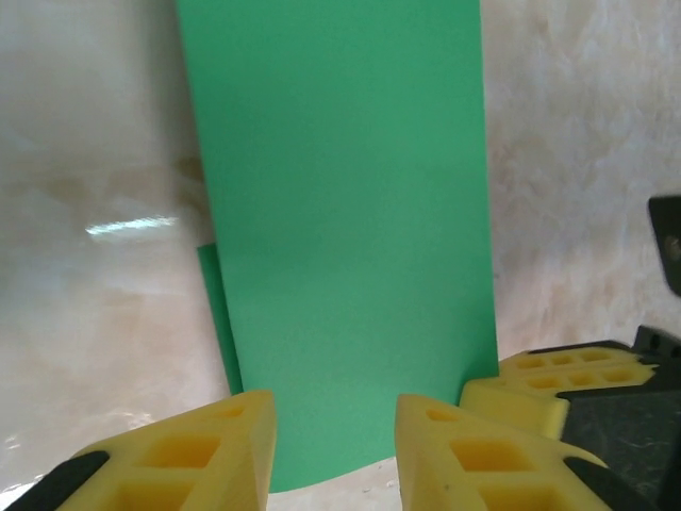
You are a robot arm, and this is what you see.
Could you tell me how far apart pixel <123, 324> and pixel <93, 248> really are (cm)?
2.5
does the camera sit more than 14 centimetres from pixel <562, 147>
(yes/no)
yes
depth from camera for pixel <53, 428>
(Unit: cm)
12.3
Looking at this photo, what's the depth of pixel <455, 100> (cm)?
13.8
what depth is pixel <483, 27> at
(Unit: cm)
21.9
please estimate depth for pixel <349, 190>
(Unit: cm)
13.2
